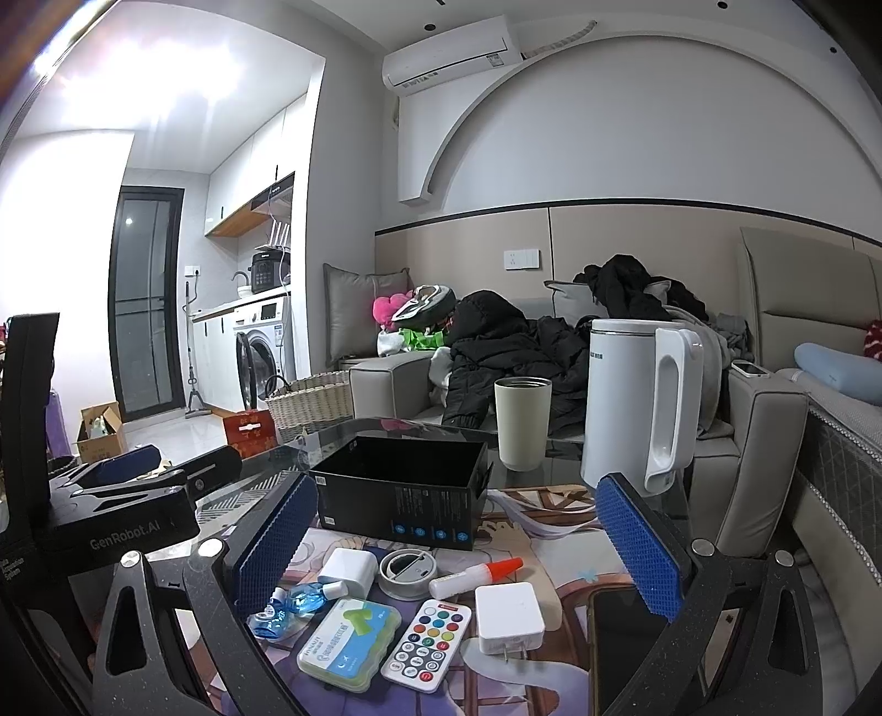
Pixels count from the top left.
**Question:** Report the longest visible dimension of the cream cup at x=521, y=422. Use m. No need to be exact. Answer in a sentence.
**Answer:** The longest measurement of the cream cup at x=521, y=422 is around 0.14 metres.

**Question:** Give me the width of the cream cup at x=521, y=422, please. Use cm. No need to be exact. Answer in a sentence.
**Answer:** To fit around the cream cup at x=521, y=422, the fingers should spread 7 centimetres.

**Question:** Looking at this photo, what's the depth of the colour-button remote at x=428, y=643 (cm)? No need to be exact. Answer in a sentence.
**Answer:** From the viewpoint of this photo, the colour-button remote at x=428, y=643 is 18 centimetres away.

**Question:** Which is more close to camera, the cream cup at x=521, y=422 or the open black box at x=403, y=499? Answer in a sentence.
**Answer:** Of the cream cup at x=521, y=422 and the open black box at x=403, y=499, nearest the camera position is the open black box.

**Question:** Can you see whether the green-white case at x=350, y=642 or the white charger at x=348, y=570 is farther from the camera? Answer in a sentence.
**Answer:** From the camera's viewpoint, the farther of the green-white case at x=350, y=642 and the white charger at x=348, y=570 is the white charger.

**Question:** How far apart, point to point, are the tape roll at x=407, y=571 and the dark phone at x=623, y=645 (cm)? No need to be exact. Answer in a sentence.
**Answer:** The distance from the tape roll at x=407, y=571 to the dark phone at x=623, y=645 is 19 centimetres.

